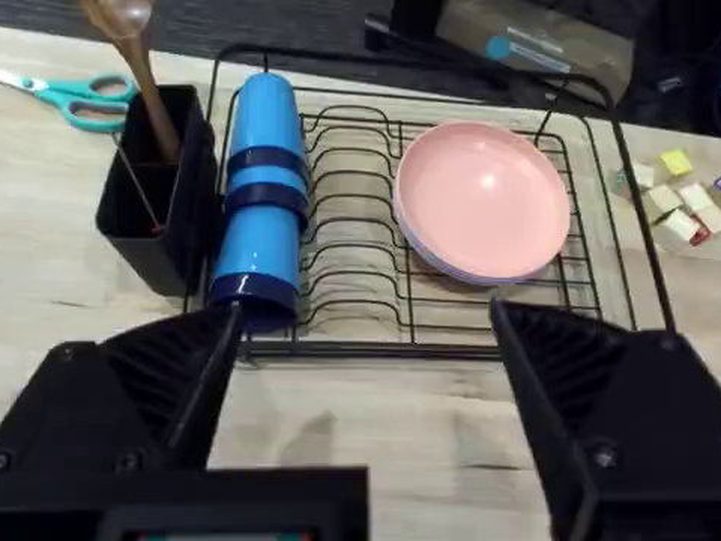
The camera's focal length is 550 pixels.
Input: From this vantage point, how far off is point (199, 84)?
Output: About 0.625 meters
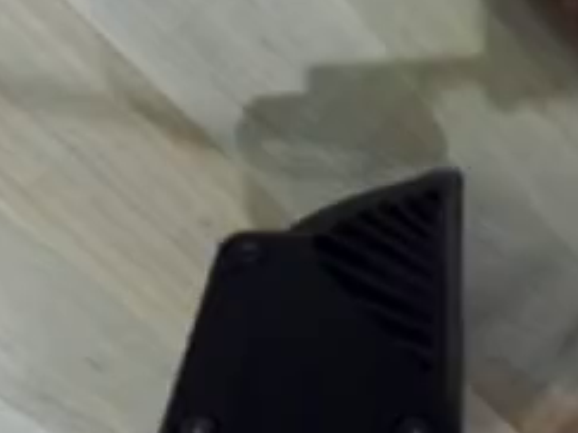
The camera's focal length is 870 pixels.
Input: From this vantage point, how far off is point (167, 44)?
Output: About 0.197 meters
